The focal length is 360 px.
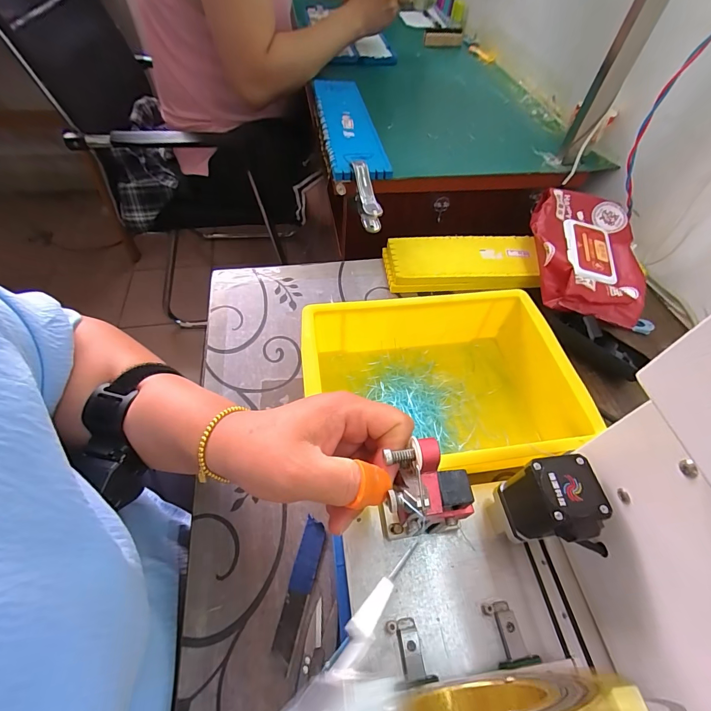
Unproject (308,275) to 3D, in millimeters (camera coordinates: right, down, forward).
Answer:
(-66, -112, 508)

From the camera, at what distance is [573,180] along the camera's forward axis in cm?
56.7

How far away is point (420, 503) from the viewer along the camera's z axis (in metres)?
0.187

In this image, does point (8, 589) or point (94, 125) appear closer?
point (8, 589)

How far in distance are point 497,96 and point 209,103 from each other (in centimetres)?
67.6

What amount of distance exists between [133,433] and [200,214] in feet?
3.238

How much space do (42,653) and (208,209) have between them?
3.637 ft

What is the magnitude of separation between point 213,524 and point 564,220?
54.3cm

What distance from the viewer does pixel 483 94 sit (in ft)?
2.565

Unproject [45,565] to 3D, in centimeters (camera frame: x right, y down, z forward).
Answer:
(-14.8, 10.0, 17.3)

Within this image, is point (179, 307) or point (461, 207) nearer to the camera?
point (461, 207)

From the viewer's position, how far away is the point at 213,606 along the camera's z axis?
27.8cm

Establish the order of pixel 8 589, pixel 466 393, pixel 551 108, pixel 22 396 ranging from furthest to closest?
pixel 551 108, pixel 466 393, pixel 22 396, pixel 8 589

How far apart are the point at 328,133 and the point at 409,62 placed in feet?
1.757

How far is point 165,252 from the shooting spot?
171.6 centimetres

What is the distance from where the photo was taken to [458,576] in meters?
0.279

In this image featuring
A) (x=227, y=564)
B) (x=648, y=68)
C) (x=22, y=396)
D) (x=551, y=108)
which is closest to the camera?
(x=22, y=396)

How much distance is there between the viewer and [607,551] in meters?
0.250

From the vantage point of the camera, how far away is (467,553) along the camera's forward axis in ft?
0.949

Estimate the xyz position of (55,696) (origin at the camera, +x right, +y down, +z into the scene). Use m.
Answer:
(-0.132, 0.150, 0.160)

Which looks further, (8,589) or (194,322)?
(194,322)

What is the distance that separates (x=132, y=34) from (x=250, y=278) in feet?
5.817

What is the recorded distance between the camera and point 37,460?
18.0 cm
